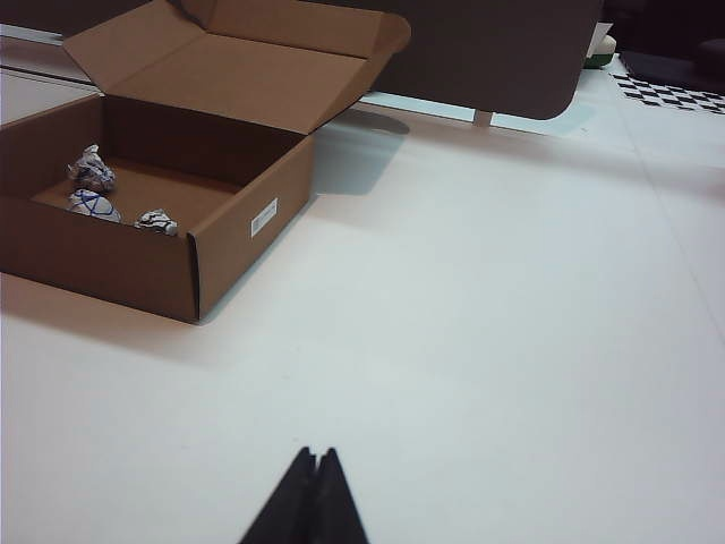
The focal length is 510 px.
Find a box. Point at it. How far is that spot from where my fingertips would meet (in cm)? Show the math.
Where the fingertips would meet: at (320, 471), depth ≈ 9.6 cm
Box: at (220, 87), depth ≈ 48.3 cm
Forward = object depth − fingertip depth = 48.3 − 9.6 = 38.7 cm
Right of the fingertips ≈ -13.0 cm
Down from the fingertips ≈ -20.7 cm
Straight-line distance = √(forward² + right² + down²) = √(38.7² + (-13.0)² + (-20.7)²) = 45.8 cm
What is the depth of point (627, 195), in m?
0.545
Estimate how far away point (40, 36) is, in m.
0.822
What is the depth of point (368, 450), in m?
0.253
